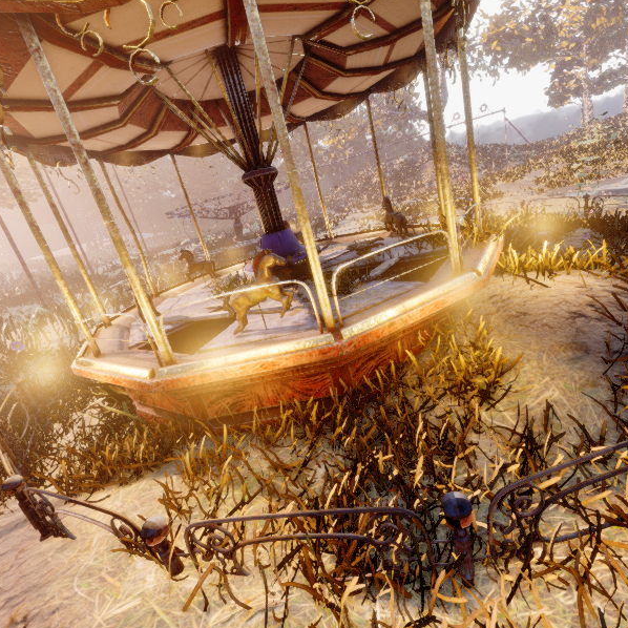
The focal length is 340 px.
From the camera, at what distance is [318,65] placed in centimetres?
622

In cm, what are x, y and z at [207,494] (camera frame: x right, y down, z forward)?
(-104, 176, 332)

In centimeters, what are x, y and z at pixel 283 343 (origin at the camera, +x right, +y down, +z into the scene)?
(-32, 31, 348)

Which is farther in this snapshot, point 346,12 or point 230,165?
point 230,165

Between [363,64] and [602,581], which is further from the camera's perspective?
[363,64]

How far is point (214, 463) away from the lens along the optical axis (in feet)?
12.4

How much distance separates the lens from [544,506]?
2063 mm

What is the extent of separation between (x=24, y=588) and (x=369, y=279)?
193 inches

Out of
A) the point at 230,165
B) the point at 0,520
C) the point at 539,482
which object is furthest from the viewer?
the point at 230,165

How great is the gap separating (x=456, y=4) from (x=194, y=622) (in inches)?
241

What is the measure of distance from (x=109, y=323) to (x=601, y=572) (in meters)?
7.49

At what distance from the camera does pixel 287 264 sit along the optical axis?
20.5ft

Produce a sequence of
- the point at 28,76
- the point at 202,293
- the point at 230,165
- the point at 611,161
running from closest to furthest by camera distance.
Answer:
the point at 28,76, the point at 202,293, the point at 611,161, the point at 230,165

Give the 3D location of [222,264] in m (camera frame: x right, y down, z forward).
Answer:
(-5.68, -3.09, 20.65)

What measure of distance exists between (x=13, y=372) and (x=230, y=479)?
28.6 feet

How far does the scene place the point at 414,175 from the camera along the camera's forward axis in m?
45.1

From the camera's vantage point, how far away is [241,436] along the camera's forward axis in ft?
13.9

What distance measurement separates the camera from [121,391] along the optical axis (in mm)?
6197

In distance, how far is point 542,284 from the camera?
14.5 ft

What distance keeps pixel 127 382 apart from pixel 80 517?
55.7 inches

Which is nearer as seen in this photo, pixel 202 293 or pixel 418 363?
pixel 418 363

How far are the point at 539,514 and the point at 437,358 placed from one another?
229 centimetres

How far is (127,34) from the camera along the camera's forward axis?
10.9 feet
